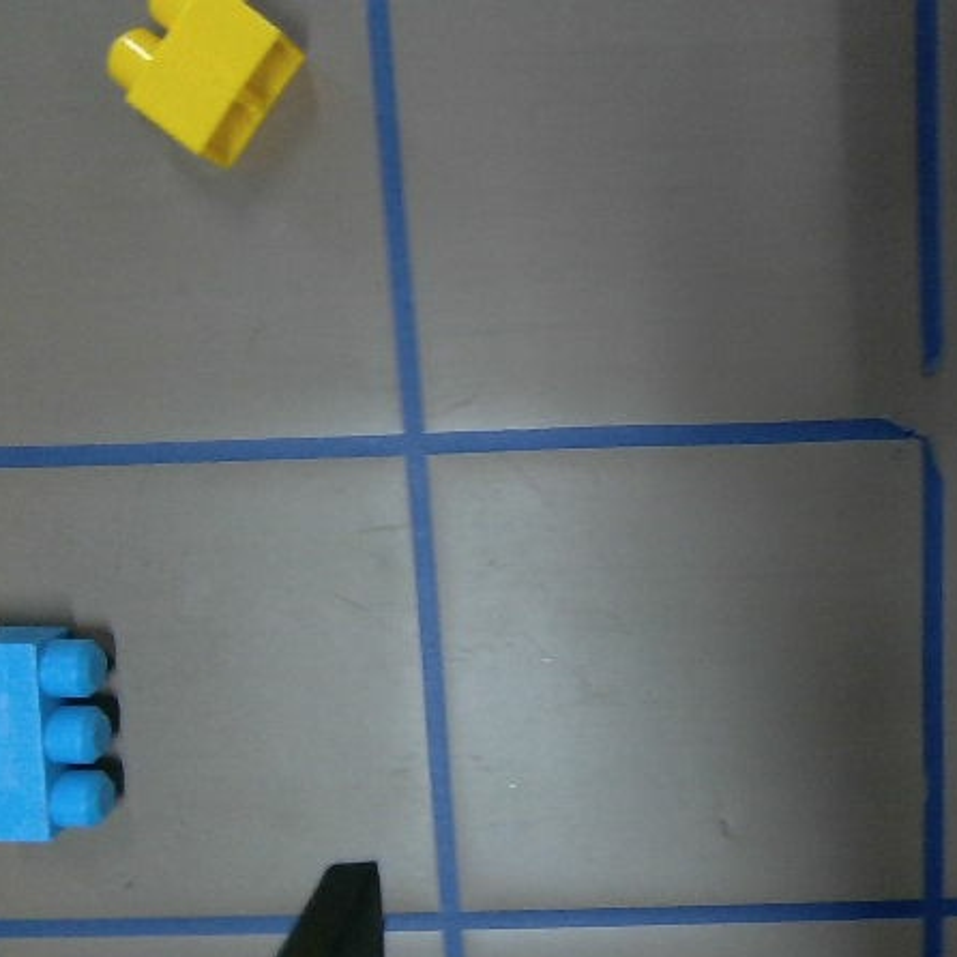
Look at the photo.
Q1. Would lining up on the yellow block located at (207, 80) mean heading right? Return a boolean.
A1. false

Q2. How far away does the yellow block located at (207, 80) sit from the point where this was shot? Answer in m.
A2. 0.412 meters

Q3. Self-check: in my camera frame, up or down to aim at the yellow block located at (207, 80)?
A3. up

